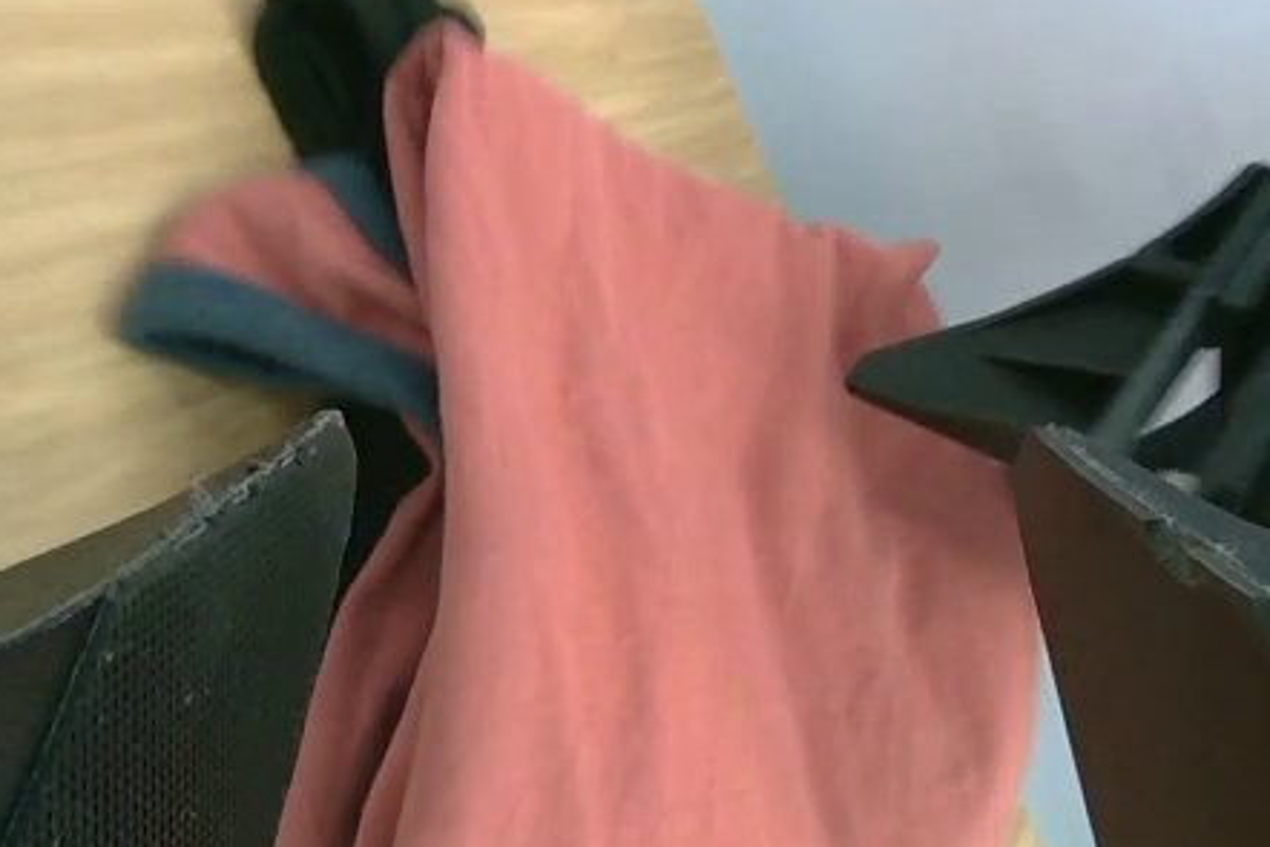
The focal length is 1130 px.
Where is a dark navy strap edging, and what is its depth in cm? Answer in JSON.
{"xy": [191, 314], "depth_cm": 22.4}
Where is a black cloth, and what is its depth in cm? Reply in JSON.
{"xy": [331, 33], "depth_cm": 27.0}
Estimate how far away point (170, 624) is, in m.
0.10
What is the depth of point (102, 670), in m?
0.09
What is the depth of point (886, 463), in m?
0.33
